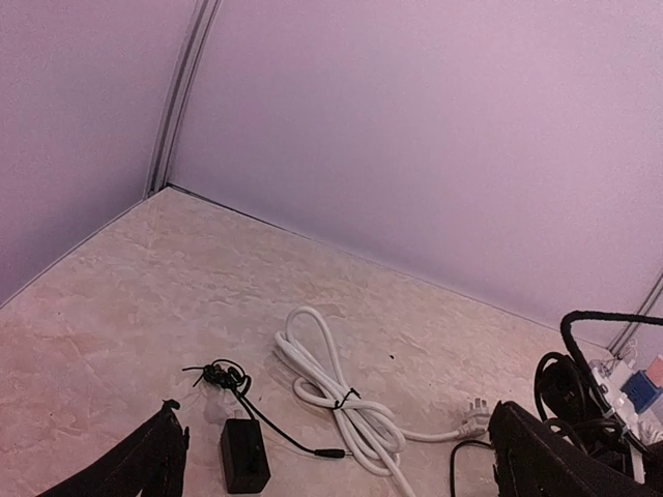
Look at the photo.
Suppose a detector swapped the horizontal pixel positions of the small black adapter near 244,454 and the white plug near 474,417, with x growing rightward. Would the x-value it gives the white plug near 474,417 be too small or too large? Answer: Too small
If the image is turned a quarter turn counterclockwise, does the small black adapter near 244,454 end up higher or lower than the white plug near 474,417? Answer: Lower
